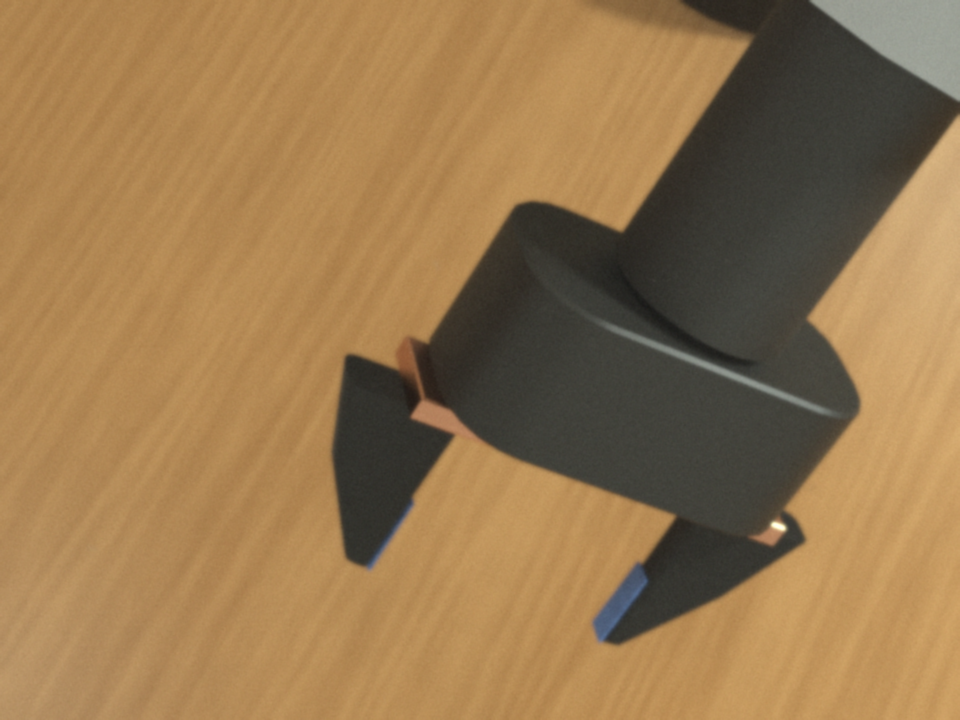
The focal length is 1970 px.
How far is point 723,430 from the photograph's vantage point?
0.420m

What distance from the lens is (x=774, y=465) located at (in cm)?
42.9

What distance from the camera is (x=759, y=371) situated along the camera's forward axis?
0.420 m

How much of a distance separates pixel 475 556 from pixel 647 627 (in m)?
0.160

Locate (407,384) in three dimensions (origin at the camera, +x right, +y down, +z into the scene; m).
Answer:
(-0.016, 0.005, 0.426)

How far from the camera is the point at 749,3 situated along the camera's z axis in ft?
2.234

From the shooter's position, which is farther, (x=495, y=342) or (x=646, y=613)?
(x=646, y=613)

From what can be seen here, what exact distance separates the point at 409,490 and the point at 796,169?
11.4cm

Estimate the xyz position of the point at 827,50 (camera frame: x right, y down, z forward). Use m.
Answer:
(0.067, -0.060, 0.382)

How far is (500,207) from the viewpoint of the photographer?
2.228 ft

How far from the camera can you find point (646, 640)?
2.045 ft

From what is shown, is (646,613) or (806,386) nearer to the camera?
(806,386)

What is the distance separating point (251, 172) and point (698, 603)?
276 millimetres

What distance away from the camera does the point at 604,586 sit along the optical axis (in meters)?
0.630

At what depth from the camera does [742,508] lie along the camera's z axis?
43.4 cm

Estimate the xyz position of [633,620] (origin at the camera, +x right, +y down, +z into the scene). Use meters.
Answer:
(0.037, 0.063, 0.477)

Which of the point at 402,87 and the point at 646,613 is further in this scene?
the point at 402,87

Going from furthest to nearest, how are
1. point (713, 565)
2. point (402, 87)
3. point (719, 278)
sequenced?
point (402, 87) > point (713, 565) > point (719, 278)

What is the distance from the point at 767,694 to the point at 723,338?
0.781 feet

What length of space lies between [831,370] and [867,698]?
207 millimetres

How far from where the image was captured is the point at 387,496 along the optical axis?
17.32 inches

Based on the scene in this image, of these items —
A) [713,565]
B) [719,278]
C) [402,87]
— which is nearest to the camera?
[719,278]

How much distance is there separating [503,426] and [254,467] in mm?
248
